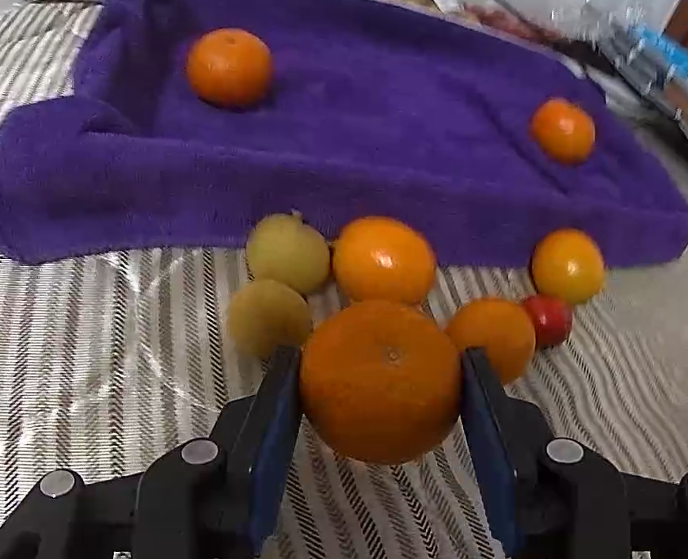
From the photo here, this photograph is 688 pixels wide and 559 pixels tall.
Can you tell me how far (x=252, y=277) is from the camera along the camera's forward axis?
17.0 cm

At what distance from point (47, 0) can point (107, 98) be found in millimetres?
208

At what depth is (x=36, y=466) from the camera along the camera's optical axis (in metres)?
0.106

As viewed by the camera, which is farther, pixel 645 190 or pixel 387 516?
pixel 645 190

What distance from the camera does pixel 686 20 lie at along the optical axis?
0.543 meters

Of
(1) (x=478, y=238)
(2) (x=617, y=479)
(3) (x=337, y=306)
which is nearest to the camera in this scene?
(2) (x=617, y=479)

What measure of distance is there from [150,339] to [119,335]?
0.010 metres

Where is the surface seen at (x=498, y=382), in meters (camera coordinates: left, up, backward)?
(-0.033, -0.023, -0.101)

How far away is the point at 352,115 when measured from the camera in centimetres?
24.9

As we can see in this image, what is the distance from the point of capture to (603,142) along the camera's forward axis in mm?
306

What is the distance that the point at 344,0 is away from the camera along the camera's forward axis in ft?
0.979

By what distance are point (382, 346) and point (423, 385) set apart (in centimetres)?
1.3

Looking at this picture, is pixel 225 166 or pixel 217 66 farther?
pixel 217 66

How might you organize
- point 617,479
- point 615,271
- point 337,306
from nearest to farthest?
point 617,479, point 337,306, point 615,271

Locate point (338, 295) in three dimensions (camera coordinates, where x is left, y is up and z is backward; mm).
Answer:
(2, -6, -172)

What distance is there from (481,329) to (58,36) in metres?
0.287

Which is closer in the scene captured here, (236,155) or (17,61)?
(236,155)

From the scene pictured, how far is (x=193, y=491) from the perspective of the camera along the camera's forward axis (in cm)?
7.1

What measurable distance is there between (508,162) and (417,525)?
0.211m

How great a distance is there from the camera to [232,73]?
0.204 meters

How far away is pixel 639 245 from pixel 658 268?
0.148 ft

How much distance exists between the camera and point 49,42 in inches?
8.99

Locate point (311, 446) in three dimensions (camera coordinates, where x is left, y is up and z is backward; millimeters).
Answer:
(10, -49, -136)
